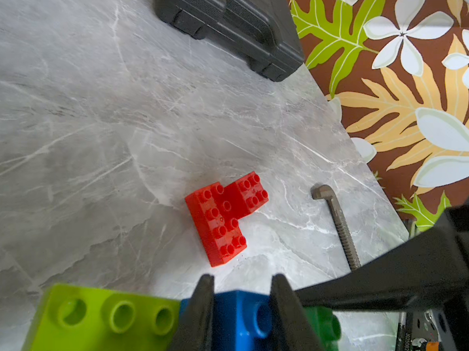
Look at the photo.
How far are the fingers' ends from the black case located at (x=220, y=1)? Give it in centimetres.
30.9 centimetres
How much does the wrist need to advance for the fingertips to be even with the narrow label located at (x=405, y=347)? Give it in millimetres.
146 millimetres
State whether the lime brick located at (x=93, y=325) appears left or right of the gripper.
Left
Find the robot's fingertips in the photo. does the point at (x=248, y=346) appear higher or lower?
Lower
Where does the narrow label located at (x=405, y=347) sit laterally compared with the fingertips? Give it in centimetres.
Right 23.0 centimetres
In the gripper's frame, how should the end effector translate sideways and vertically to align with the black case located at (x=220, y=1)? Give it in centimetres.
Left 2.4 centimetres, up 8.4 centimetres
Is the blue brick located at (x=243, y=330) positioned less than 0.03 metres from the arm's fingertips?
Yes
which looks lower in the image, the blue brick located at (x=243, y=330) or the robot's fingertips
The blue brick located at (x=243, y=330)
